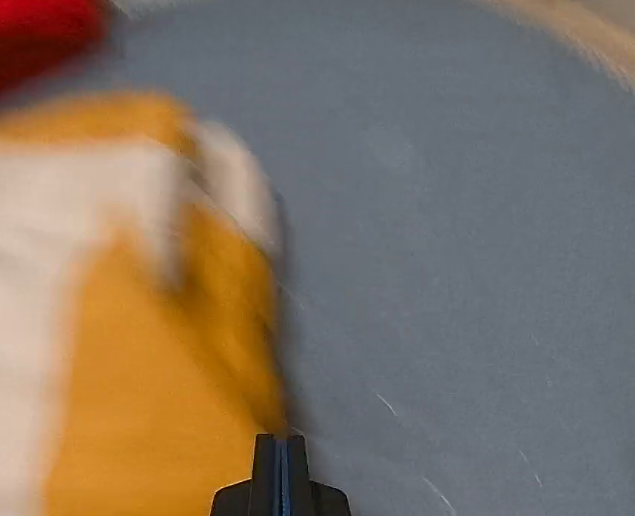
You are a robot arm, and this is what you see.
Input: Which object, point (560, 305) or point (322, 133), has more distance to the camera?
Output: point (322, 133)
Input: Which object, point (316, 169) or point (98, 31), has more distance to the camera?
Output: point (98, 31)
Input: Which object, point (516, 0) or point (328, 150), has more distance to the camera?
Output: point (516, 0)
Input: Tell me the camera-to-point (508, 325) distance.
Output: 29.2 centimetres
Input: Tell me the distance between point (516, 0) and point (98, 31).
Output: 80.6 centimetres
